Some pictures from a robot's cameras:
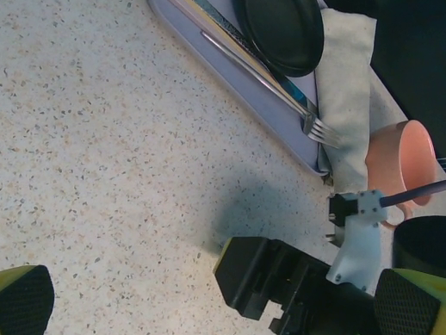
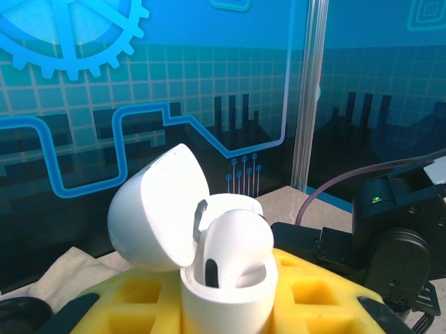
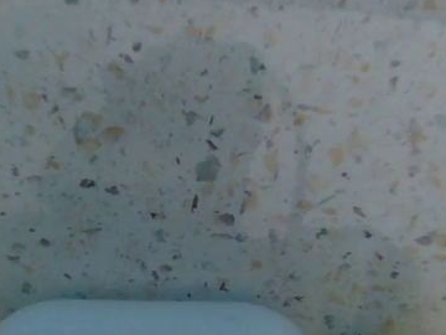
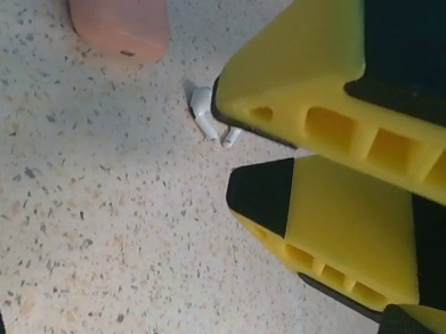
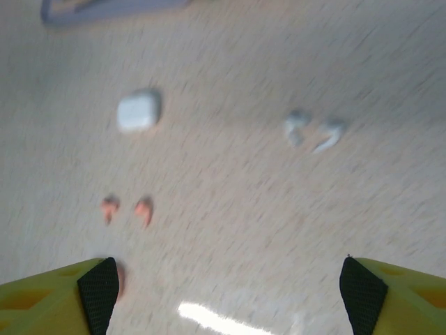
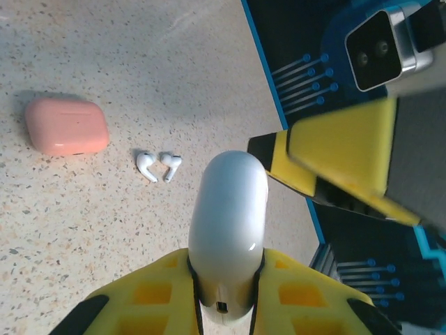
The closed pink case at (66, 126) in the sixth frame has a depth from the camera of 204 millimeters.
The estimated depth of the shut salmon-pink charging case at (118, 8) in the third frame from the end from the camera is 198 millimeters.
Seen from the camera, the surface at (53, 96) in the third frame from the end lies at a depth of 182 millimeters.
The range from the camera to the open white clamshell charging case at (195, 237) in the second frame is 62 millimeters.
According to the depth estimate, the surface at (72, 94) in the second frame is 446 millimeters from the camera.
